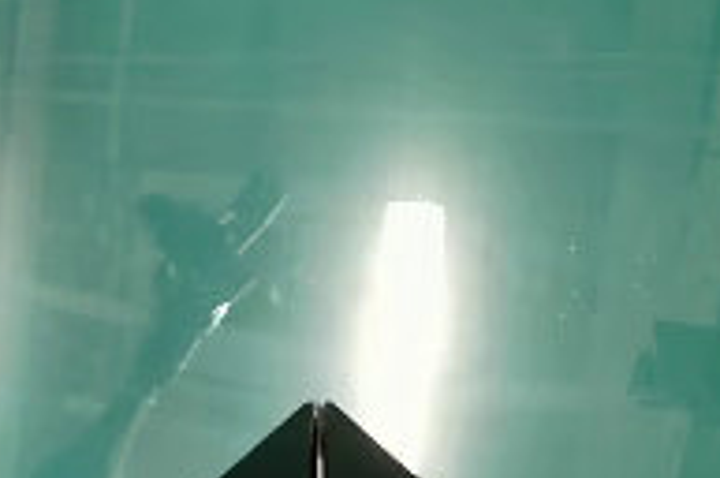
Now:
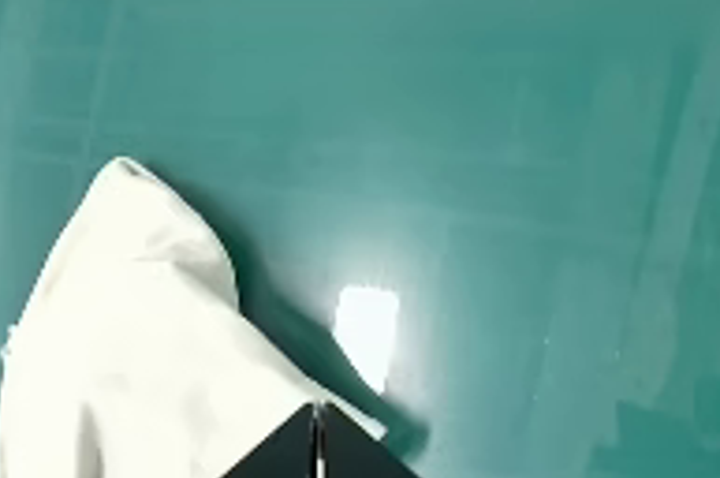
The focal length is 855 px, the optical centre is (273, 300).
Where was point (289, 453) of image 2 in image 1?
on the gripper
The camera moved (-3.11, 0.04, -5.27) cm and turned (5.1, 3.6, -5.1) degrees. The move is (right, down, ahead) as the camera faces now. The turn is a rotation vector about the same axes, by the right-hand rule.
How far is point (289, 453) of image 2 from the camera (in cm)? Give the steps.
In image 1: it moves with the camera, so can't triangulate
Estimated depth ≈ 14.1 cm
